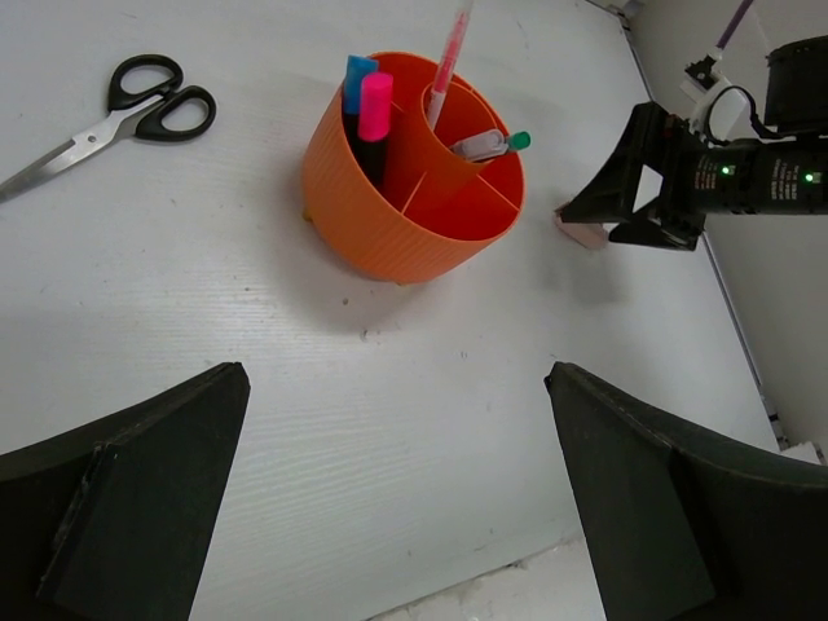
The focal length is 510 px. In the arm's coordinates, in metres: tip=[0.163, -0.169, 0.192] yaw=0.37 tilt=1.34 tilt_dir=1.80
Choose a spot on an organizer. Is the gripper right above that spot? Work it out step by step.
Organizer: at (414, 170)
Going straight down, the gripper lands at: (244, 457)
Offset right in the picture ≈ 0.063 m
Offset up in the picture ≈ 0.171 m
Picture right, in the arm's axes = (cos(yaw), sin(yaw)) = (cos(0.37), sin(0.37)) = (0.932, 0.362)
Picture up, in the arm's axes = (-sin(yaw), cos(yaw)) = (-0.362, 0.932)
Move = offset right · picture right + offset up · picture up = 0.063 · (0.932, 0.362) + 0.171 · (-0.362, 0.932) = (-0.003, 0.182) m
New position = tip + move = (0.163, -0.169) + (-0.003, 0.182) = (0.160, 0.013) m
Distance to move = √((-0.003)² + 0.182²) = 0.182 m
Lined up (within 0.02 m)? 0.182 ≥ 0.02, so no
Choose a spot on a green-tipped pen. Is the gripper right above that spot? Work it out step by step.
Green-tipped pen: at (498, 144)
Going straight down, the gripper lands at: (244, 457)
Offset right in the picture ≈ 0.087 m
Offset up in the picture ≈ 0.160 m
Picture right, in the arm's axes = (cos(yaw), sin(yaw)) = (cos(0.37), sin(0.37)) = (0.932, 0.362)
Picture up, in the arm's axes = (-sin(yaw), cos(yaw)) = (-0.362, 0.932)
Move = offset right · picture right + offset up · picture up = 0.087 · (0.932, 0.362) + 0.160 · (-0.362, 0.932) = (0.023, 0.181) m
New position = tip + move = (0.163, -0.169) + (0.023, 0.181) = (0.186, 0.012) m
Distance to move = √(0.023² + 0.181²) = 0.182 m
Lined up (within 0.02 m)? 0.182 ≥ 0.02, so no
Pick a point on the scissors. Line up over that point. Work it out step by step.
Scissors: at (96, 133)
Going straight down, the gripper lands at: (244, 457)
Offset right in the picture ≈ -0.117 m
Offset up in the picture ≈ 0.185 m
Picture right, in the arm's axes = (cos(yaw), sin(yaw)) = (cos(0.37), sin(0.37)) = (0.932, 0.362)
Picture up, in the arm's axes = (-sin(yaw), cos(yaw)) = (-0.362, 0.932)
Move = offset right · picture right + offset up · picture up = -0.117 · (0.932, 0.362) + 0.185 · (-0.362, 0.932) = (-0.176, 0.130) m
New position = tip + move = (0.163, -0.169) + (-0.176, 0.130) = (-0.013, -0.039) m
Distance to move = √((-0.176)² + 0.130²) = 0.219 m
Already lined up (within 0.02 m)? 0.219 ≥ 0.02, so no
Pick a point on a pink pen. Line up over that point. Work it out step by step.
Pink pen: at (452, 53)
Going straight down, the gripper lands at: (244, 457)
Offset right in the picture ≈ 0.057 m
Offset up in the picture ≈ 0.216 m
Picture right, in the arm's axes = (cos(yaw), sin(yaw)) = (cos(0.37), sin(0.37)) = (0.932, 0.362)
Picture up, in the arm's axes = (-sin(yaw), cos(yaw)) = (-0.362, 0.932)
Move = offset right · picture right + offset up · picture up = 0.057 · (0.932, 0.362) + 0.216 · (-0.362, 0.932) = (-0.025, 0.222) m
New position = tip + move = (0.163, -0.169) + (-0.025, 0.222) = (0.138, 0.053) m
Distance to move = √((-0.025)² + 0.222²) = 0.223 m
Already lined up (within 0.02 m)? 0.223 ≥ 0.02, so no
